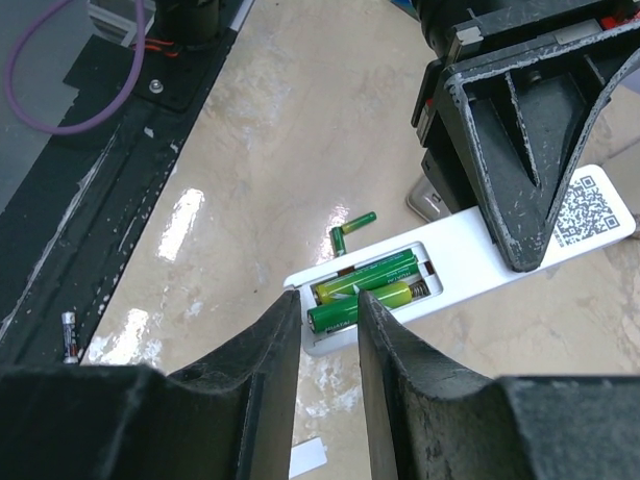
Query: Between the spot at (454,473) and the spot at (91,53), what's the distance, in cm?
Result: 50.6 centimeters
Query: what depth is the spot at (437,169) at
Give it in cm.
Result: 20.7 centimeters
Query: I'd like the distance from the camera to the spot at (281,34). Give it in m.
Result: 0.501 meters
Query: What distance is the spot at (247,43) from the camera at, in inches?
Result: 19.1 inches
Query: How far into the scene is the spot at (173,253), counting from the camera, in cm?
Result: 39.5 centimeters
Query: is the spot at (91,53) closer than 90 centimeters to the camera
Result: yes
